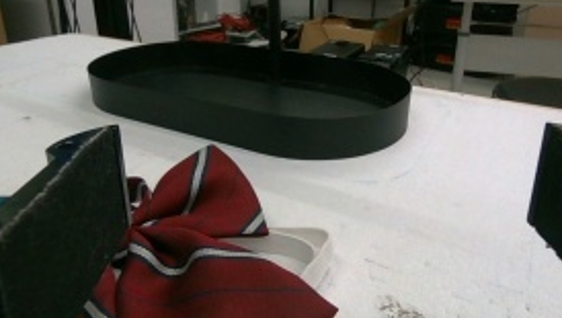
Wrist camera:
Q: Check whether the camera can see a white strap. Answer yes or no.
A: Yes
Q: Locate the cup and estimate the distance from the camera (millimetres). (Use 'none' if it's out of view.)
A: none
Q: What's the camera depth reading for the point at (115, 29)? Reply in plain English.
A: Roughly 1435 mm.
